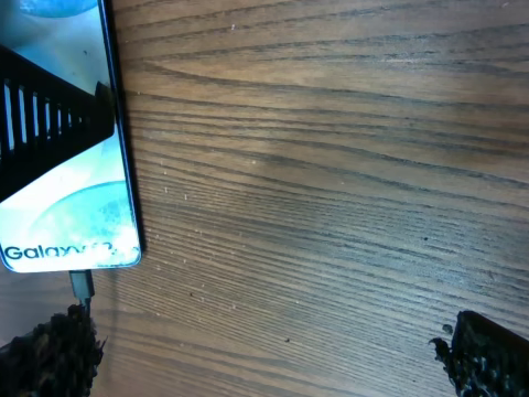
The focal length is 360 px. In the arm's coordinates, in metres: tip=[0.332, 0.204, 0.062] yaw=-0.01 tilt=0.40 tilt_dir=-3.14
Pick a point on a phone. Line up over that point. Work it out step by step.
Phone: pixel (65, 224)
Where the gripper would land: (345, 214)
Offset right in the picture ≈ -0.160 m
Offset up in the picture ≈ -0.031 m
Picture right, in the arm's axes = (cos(yaw), sin(yaw)) = (cos(-0.01), sin(-0.01)) = (1.000, -0.010)
Picture up, in the arm's axes = (-sin(yaw), cos(yaw)) = (0.010, 1.000)
Move = offset right × picture right + offset up × picture up = -0.160 × (1.000, -0.010) + (-0.031) × (0.010, 1.000) = (-0.160, -0.029) m
Goal = tip + move = (0.332, 0.204) + (-0.160, -0.029) = (0.172, 0.175) m
Length of the move = √((-0.160)² + (-0.029)²) = 0.163 m
Lined up before moving (within 0.02 m)? 0.163 ≥ 0.02, so no
